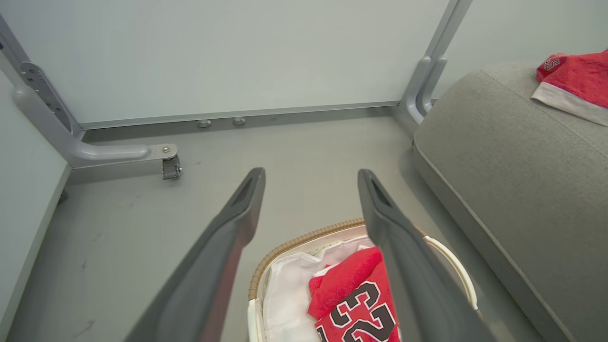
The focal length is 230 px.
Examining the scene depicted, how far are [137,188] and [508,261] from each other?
781 mm

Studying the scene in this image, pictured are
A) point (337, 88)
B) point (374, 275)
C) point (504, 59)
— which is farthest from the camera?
point (504, 59)

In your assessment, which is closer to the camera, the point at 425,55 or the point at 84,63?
the point at 84,63

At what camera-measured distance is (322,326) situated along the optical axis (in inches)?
12.95

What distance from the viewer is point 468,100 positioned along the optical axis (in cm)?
45.2

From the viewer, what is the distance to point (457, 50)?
0.715m

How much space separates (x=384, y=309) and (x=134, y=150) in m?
0.567

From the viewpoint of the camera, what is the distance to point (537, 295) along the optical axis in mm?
367

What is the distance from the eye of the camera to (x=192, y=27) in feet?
1.521

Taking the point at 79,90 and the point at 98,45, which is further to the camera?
the point at 79,90

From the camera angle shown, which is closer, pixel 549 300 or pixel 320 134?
pixel 549 300

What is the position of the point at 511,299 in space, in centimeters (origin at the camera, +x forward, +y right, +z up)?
(46.3, 43.5, -29.1)

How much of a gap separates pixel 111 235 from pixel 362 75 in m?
0.728

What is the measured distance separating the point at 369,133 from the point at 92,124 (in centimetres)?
77.3

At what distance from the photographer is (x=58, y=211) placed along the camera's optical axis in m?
0.465

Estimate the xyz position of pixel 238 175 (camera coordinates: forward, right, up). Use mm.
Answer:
(593, -170, -32)

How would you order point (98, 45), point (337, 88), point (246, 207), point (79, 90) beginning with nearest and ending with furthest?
1. point (246, 207)
2. point (98, 45)
3. point (79, 90)
4. point (337, 88)

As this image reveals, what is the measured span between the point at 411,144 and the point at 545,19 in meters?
0.612

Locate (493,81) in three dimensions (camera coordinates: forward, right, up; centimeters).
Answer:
(42.8, 35.8, 15.3)

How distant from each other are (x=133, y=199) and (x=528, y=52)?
1.334m

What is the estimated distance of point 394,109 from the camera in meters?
0.899

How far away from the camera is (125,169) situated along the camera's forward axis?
0.555 meters

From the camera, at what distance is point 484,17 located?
0.653 metres
